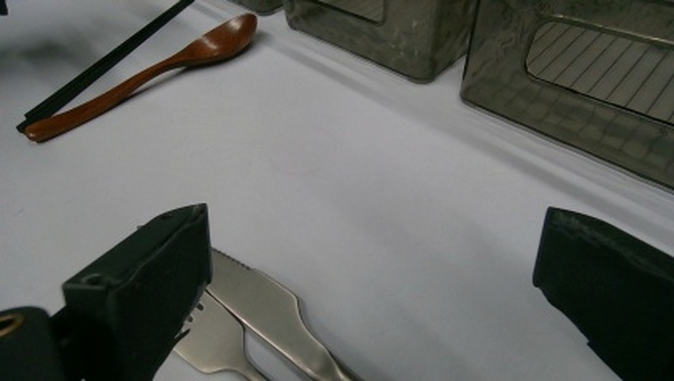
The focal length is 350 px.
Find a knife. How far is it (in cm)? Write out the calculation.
Pixel: (258, 300)
Endpoints: (265, 339), (296, 301)
Apparent size = sqrt((296 - 265)^2 + (339 - 301)^2) = 49 px
True size: about 1.9 cm
Distance = focal length * true size / apparent size = 350 * 1.9 / 49 = 13.6 cm
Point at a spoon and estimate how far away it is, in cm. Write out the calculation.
Pixel: (218, 45)
Endpoints: (29, 138), (257, 25)
Apparent size = sqrt((257 - 29)^2 + (138 - 25)^2) = 254 px
True size: about 17.6 cm
Distance = focal length * true size / apparent size = 350 * 17.6 / 254 = 24.3 cm
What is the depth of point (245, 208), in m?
0.178
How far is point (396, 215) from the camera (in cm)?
16.7
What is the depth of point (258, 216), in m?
0.174
